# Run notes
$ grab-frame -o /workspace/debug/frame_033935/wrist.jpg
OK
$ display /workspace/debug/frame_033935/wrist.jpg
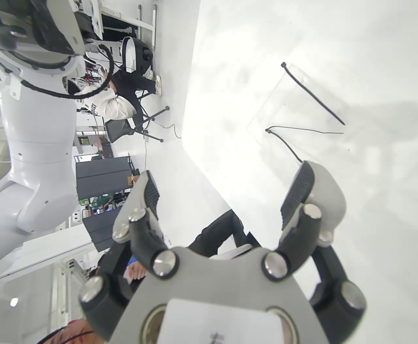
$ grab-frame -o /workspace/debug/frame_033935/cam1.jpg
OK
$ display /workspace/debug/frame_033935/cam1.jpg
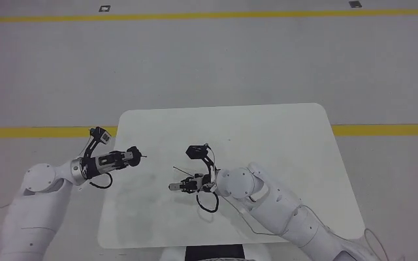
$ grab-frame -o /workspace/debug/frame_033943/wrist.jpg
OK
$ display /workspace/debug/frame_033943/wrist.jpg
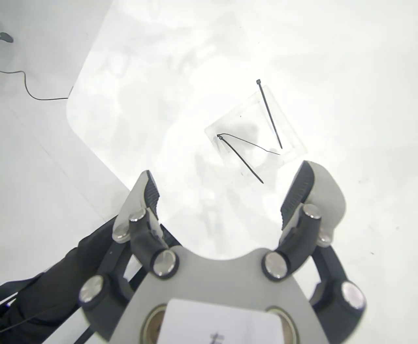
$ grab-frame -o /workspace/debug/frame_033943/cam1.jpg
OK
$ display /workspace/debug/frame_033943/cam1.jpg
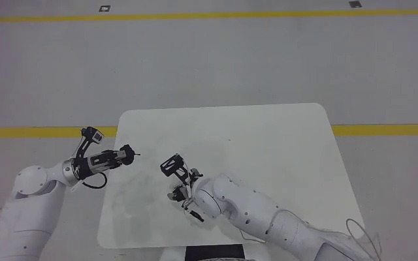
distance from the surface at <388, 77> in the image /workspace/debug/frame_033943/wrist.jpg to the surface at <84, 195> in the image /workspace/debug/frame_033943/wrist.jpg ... 182.4cm
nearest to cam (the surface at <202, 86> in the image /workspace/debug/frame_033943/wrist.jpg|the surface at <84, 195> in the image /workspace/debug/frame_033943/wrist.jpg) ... The surface at <202, 86> in the image /workspace/debug/frame_033943/wrist.jpg
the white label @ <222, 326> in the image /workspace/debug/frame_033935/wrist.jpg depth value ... 4.4cm
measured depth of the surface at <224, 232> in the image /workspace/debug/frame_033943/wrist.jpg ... 24.5cm
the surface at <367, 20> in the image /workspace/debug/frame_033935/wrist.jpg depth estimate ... 13.1cm
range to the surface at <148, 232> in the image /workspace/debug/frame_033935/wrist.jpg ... 7.1cm
